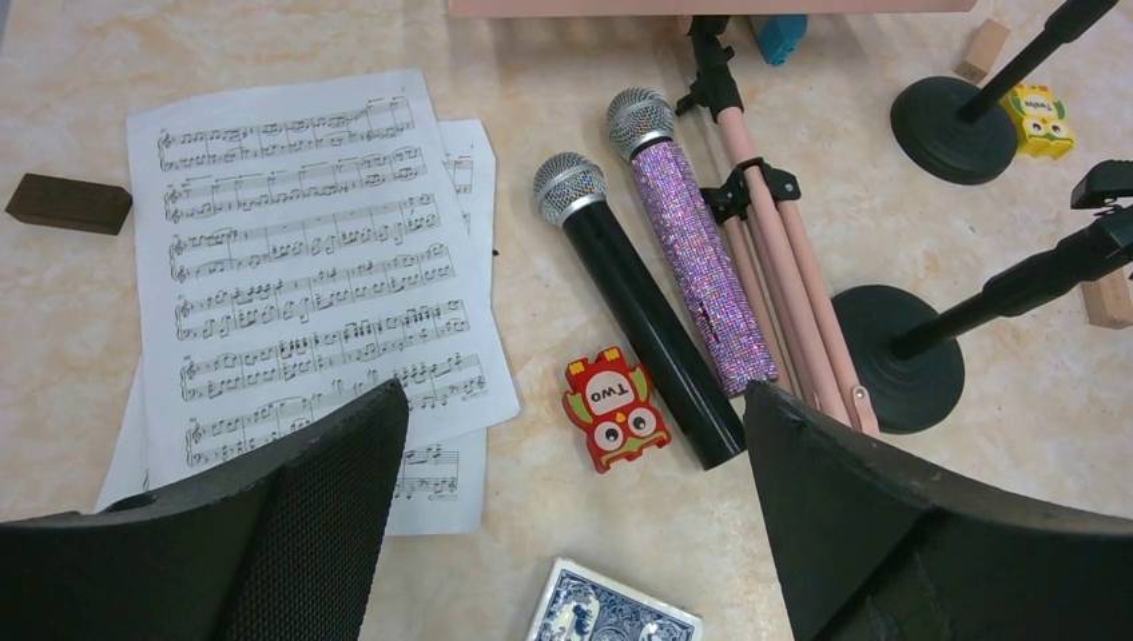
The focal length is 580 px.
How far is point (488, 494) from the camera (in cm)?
34.6
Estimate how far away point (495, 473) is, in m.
0.351
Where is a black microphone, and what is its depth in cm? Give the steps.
Location: (568, 176)
Opposite edges: (552, 158), (722, 462)
Size in the image = sqrt((722 - 552)**2 + (462 - 158)**2) = 348 px
Real size ~ 22.4 cm
Depth = focal length * real size / size in the image = 580 * 22.4 / 348 = 37.3 cm
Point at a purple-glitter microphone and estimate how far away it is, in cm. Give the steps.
Location: (639, 114)
Opposite edges: (664, 250), (717, 227)
Size in the image = sqrt((717 - 664)**2 + (250 - 227)**2) = 58 px
Real size ~ 3.9 cm
Depth = focal length * real size / size in the image = 580 * 3.9 / 58 = 39.0 cm
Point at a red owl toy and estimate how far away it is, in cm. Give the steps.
Location: (611, 413)
Opposite edges: (593, 362), (633, 458)
Size in the image = sqrt((633 - 593)**2 + (458 - 362)**2) = 104 px
Real size ~ 6.4 cm
Depth = focal length * real size / size in the image = 580 * 6.4 / 104 = 35.7 cm
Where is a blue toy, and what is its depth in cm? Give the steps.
Location: (780, 34)
Opposite edges: (756, 40), (799, 40)
Size in the image = 799 - 756 = 43 px
Real size ~ 3.8 cm
Depth = focal length * real size / size in the image = 580 * 3.8 / 43 = 51.3 cm
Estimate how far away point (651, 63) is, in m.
0.497
